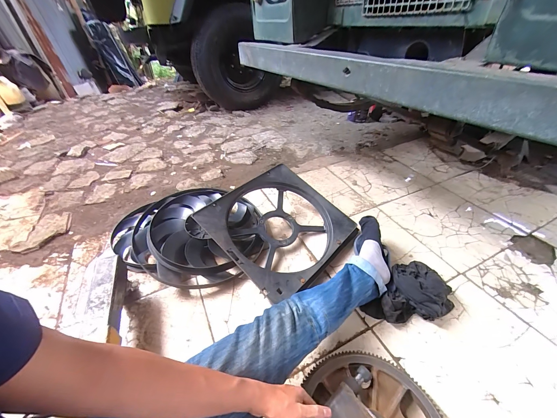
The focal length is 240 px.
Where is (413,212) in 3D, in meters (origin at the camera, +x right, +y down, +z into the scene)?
(0.594, 0.013, 1.062)

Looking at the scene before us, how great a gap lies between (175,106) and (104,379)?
227.9cm

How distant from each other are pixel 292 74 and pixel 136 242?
2.814 ft

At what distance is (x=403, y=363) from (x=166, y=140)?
176.6 cm

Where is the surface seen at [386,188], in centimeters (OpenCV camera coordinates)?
(53.8, -10.4, 120.2)

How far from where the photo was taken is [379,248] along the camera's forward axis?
780 millimetres

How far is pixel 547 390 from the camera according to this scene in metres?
0.560

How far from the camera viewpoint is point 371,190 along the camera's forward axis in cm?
119.3

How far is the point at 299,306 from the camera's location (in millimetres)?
552

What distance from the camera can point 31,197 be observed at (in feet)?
3.654

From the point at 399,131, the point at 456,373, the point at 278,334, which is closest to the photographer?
the point at 278,334

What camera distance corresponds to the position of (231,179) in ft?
4.264

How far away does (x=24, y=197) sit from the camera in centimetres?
112.0

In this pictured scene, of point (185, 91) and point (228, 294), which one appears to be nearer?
point (228, 294)

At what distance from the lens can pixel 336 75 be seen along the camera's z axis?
777mm

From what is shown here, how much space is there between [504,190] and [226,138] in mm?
1589

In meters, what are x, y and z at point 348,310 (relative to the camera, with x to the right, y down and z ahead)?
(0.182, 0.262, 0.627)

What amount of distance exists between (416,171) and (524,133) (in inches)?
33.64

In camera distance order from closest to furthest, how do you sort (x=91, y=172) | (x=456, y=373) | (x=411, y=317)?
(x=456, y=373)
(x=411, y=317)
(x=91, y=172)

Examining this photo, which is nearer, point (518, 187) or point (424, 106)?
point (424, 106)

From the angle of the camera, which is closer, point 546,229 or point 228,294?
point 228,294

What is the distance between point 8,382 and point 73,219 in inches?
42.04

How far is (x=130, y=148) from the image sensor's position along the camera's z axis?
1531 millimetres
